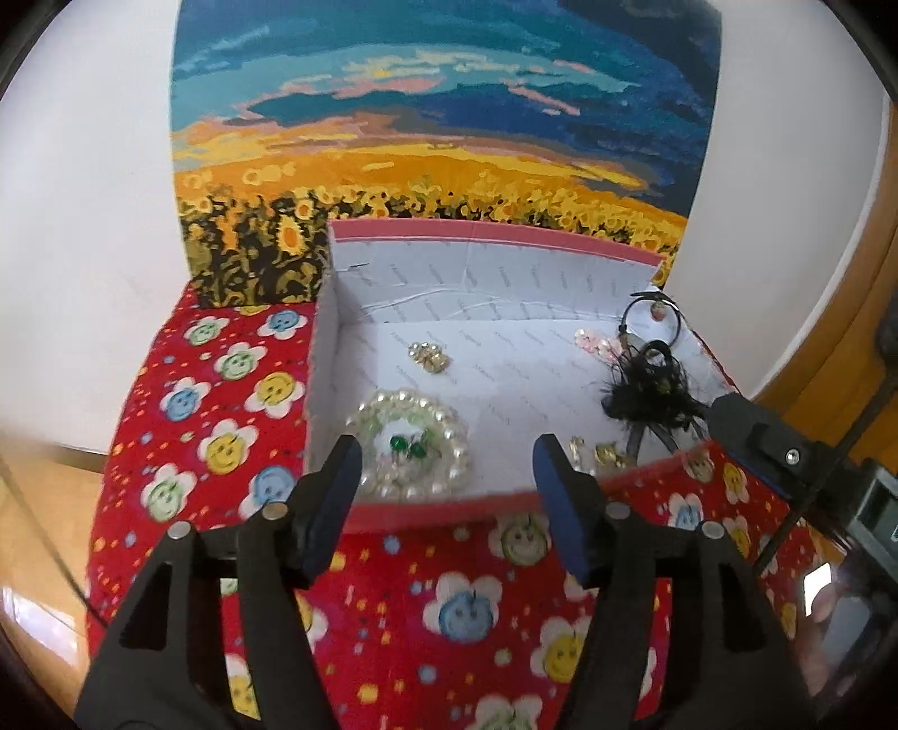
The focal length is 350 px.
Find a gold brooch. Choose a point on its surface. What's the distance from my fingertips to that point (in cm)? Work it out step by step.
Where the fingertips would meet: at (443, 448), depth ≈ 13.1 cm
Gold brooch: at (430, 357), depth ≈ 24.1 cm
Ahead = object depth - fingertip depth = 24.1 - 13.1 = 11.0 cm
Right of the fingertips ≈ -0.9 cm
Down from the fingertips ≈ -3.5 cm
Total distance = √(ahead² + right² + down²) = √(11.0² + (-0.9)² + (-3.5)²) = 11.6 cm
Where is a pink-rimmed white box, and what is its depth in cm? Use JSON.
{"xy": [494, 239], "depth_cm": 22.7}
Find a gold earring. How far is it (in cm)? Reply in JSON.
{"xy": [604, 452], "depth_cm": 20.4}
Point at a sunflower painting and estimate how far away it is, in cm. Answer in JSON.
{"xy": [438, 141], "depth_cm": 21.5}
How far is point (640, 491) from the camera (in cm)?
18.7
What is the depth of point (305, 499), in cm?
7.9
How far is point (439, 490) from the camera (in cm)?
17.3
